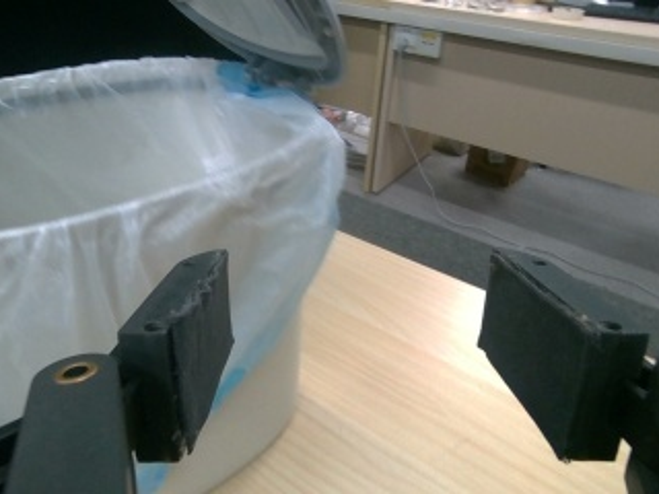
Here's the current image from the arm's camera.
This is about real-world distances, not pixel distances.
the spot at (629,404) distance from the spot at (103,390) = 7.7cm
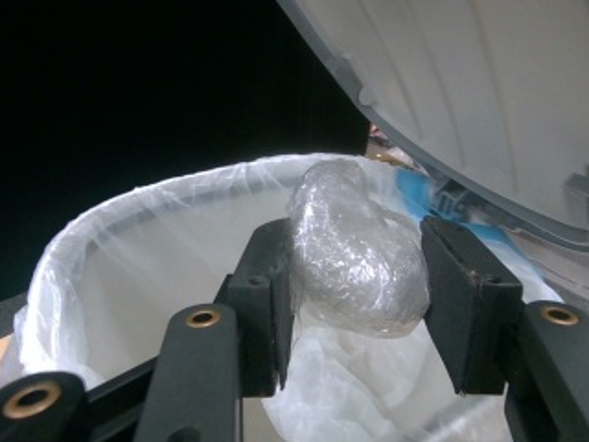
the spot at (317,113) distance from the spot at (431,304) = 140.4cm
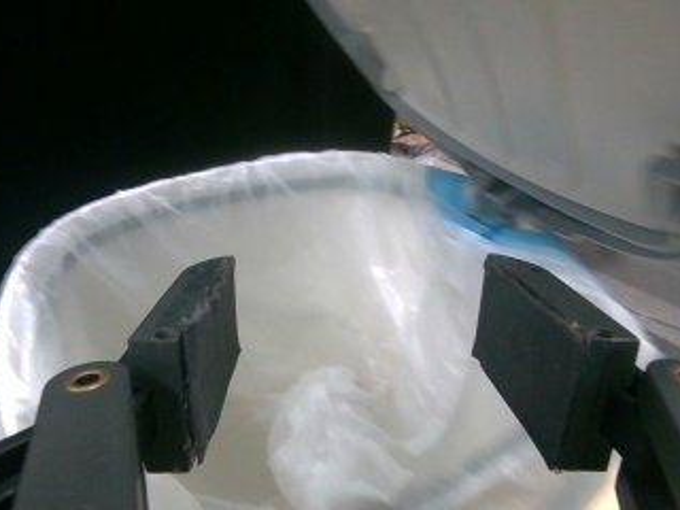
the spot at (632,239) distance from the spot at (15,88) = 99.7cm
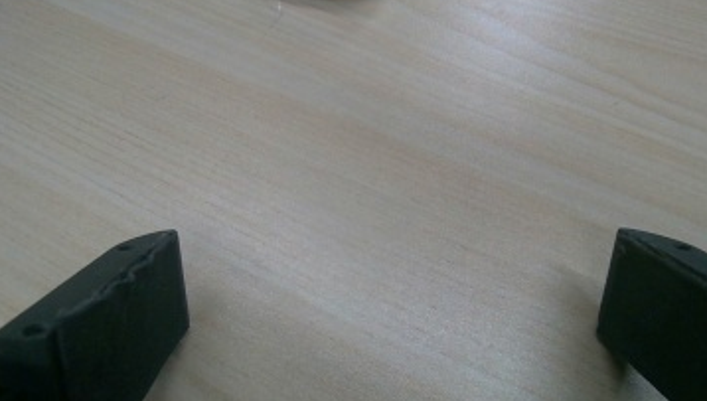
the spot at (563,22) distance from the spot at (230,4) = 11.4cm
